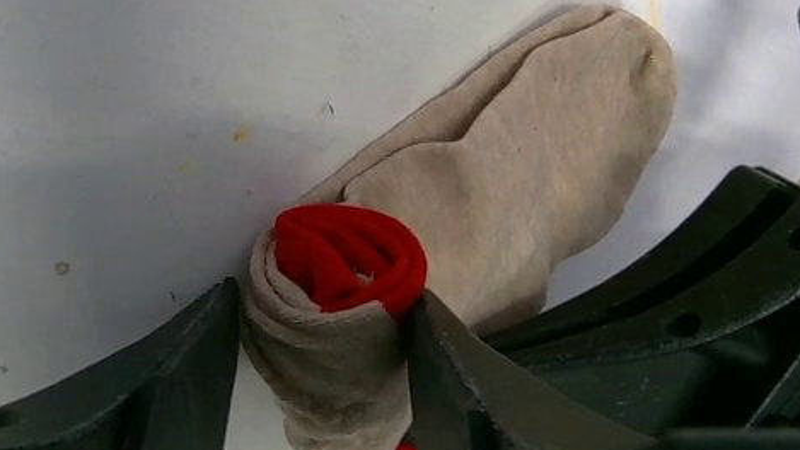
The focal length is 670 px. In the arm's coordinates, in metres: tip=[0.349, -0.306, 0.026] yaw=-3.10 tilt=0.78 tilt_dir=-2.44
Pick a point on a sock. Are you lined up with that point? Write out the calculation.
Sock: pixel (514, 169)
Spot straight below the gripper: (320, 300)
Gap right in the image: about 0.066 m
Gap up in the image: about 0.015 m
Image right, in the arm's axes = (cos(yaw), sin(yaw)) = (cos(-3.10), sin(-3.10)) = (-0.999, -0.042)
Image up, in the arm's axes = (-sin(yaw), cos(yaw)) = (0.042, -0.999)
Move = gap right * image right + gap up * image up = 0.066 * (-0.999, -0.042) + 0.015 * (0.042, -0.999) = (-0.065, -0.018) m
Goal = tip + move = (0.349, -0.306) + (-0.065, -0.018) = (0.284, -0.324) m
Distance to move = sqrt((-0.065)^2 + (-0.018)^2) = 0.067 m
Lined up (within 0.02 m)? 0.067 >= 0.02, so no
